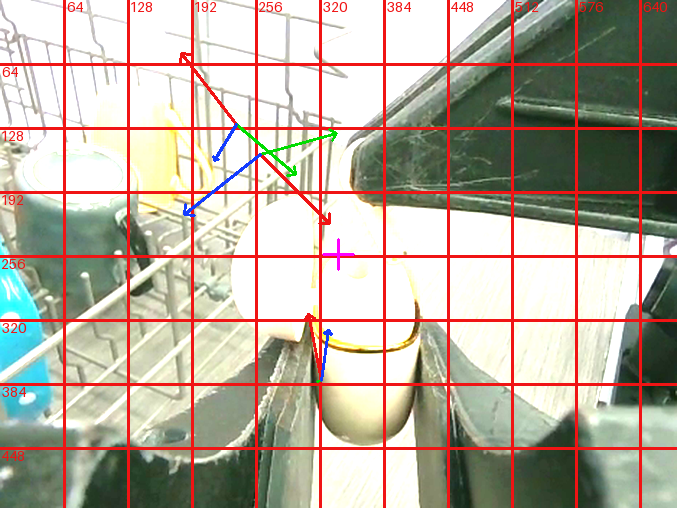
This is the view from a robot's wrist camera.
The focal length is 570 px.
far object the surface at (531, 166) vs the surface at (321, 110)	the surface at (321, 110)
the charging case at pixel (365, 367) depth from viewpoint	10.8 centimetres
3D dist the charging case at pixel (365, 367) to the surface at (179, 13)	90.1 centimetres
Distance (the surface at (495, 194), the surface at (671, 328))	40.5 centimetres
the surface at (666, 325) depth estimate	44.7 centimetres
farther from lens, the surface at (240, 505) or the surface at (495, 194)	the surface at (495, 194)
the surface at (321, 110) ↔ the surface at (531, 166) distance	78.6 centimetres
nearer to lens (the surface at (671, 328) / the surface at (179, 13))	the surface at (671, 328)
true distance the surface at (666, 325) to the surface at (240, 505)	47.8 centimetres
